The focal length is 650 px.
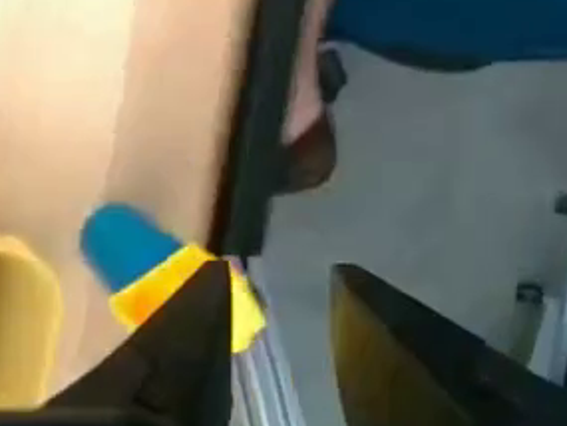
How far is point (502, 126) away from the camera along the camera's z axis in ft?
4.901

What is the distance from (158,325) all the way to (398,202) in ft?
4.323

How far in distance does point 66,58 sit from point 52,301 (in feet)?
0.324

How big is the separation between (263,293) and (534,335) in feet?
5.276

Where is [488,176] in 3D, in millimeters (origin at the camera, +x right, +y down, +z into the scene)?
(453, -85, 1506)

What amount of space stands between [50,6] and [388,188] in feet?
3.818

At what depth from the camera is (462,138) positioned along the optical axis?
4.691 ft

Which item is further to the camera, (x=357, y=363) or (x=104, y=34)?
(x=104, y=34)

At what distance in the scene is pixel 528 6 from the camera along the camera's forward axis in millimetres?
553

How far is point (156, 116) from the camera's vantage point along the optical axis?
254 millimetres

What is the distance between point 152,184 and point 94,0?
75 millimetres

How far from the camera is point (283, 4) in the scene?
0.881 feet

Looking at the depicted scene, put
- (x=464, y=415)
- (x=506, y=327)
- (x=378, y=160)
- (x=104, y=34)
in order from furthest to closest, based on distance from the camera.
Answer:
(x=506, y=327), (x=378, y=160), (x=104, y=34), (x=464, y=415)

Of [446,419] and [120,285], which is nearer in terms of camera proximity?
[446,419]

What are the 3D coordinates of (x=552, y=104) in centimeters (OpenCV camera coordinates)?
(61.9, -25.5, 156.9)

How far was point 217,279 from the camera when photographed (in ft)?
0.314

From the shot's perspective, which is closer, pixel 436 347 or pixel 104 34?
pixel 436 347

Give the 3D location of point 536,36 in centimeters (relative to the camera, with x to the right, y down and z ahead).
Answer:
(21.7, -15.4, 58.0)

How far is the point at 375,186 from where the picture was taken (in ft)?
4.347

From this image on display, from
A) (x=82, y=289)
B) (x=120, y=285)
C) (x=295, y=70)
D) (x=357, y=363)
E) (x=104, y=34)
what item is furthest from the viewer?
(x=295, y=70)

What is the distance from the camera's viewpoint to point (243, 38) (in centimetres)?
26.8

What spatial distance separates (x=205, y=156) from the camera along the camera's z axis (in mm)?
271

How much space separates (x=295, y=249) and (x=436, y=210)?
369 mm
